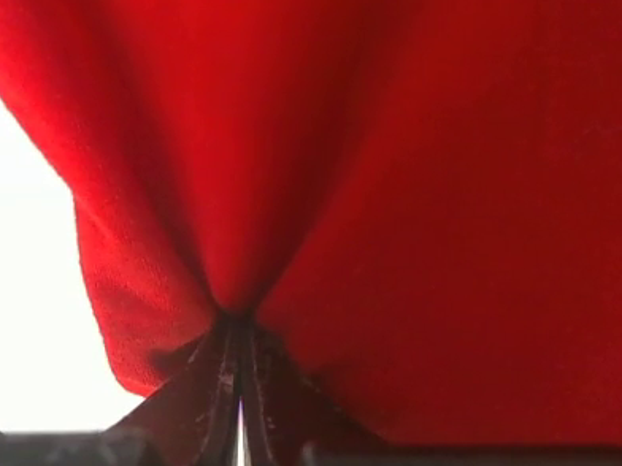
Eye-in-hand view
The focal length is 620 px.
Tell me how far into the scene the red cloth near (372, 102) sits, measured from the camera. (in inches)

Approximately 5.0 inches.

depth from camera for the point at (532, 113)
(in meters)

0.121 meters, roughly.

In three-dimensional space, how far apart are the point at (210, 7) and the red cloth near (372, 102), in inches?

That's roughly 1.4 inches.

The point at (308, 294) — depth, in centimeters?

It's about 14.1 centimeters away.

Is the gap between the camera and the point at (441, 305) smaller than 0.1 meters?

No.

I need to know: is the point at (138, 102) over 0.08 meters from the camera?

Yes.

